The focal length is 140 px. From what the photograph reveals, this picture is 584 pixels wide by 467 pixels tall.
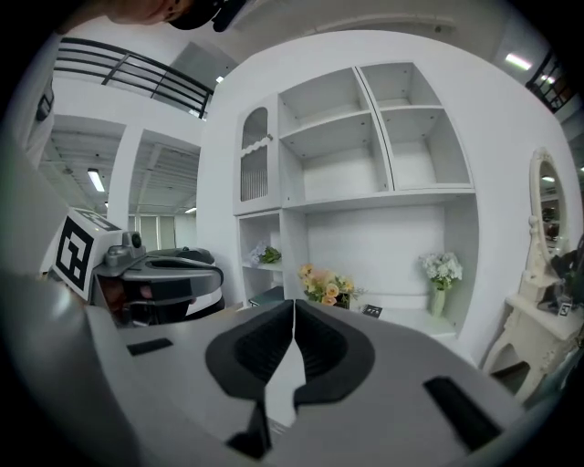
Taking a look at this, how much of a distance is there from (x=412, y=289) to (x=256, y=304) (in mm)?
755

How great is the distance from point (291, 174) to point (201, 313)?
110.1 centimetres

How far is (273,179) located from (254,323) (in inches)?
22.34

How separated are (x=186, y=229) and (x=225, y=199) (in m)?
5.474

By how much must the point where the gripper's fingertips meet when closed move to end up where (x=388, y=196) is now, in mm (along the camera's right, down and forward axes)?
(302, -168, 267)

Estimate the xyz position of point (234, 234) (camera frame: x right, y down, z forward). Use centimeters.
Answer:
(-51.3, 1.4, 113.4)

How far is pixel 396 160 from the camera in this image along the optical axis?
1.706 ft

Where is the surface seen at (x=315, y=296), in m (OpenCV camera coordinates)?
(0.082, 0.242, 0.493)

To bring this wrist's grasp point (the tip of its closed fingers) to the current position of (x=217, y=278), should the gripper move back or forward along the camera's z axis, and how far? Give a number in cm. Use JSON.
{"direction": "forward", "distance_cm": 3.4}

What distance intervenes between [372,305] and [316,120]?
1.085 m

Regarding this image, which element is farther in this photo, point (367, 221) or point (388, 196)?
point (367, 221)

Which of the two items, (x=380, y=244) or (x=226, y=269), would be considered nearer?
(x=380, y=244)

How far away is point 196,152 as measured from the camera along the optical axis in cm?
167.8

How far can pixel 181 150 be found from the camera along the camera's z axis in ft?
5.015

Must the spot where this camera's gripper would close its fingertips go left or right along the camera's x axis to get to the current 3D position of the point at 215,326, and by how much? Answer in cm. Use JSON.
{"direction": "left", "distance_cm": 3.2}

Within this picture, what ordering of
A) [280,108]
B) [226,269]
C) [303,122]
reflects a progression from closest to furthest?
[280,108], [303,122], [226,269]

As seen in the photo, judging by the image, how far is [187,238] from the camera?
16.320ft

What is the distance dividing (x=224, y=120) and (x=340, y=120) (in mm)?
1538

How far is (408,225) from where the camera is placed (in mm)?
524

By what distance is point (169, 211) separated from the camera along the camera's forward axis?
170.91 inches

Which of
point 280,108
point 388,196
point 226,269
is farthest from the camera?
point 226,269

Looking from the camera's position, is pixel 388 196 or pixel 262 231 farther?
pixel 262 231

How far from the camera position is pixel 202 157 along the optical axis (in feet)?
4.953

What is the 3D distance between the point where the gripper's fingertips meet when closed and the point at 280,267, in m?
0.487

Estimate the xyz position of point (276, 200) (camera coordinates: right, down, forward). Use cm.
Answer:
(-7.2, -13.5, 55.1)

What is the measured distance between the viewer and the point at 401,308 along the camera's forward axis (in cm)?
50.6

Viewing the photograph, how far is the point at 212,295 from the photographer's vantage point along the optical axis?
2.998ft
